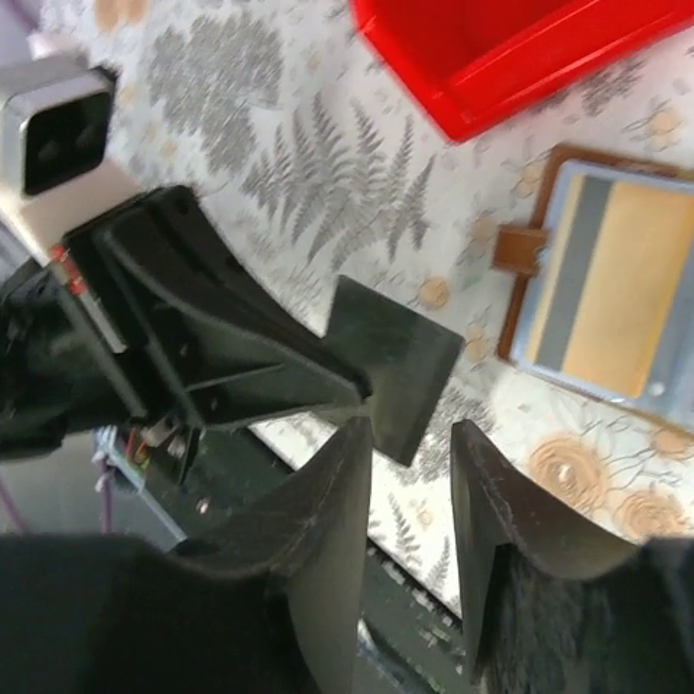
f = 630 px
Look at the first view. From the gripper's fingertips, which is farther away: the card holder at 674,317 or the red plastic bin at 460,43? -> The red plastic bin
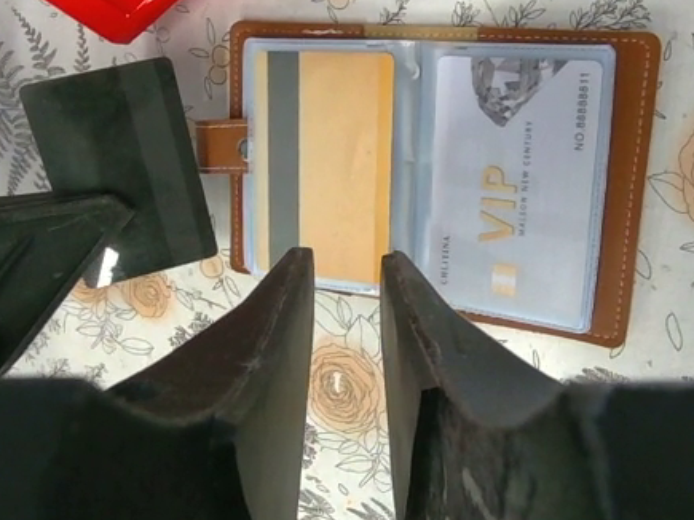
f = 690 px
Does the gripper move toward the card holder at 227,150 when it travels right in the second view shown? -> No
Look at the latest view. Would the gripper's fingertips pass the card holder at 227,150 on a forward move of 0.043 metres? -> No
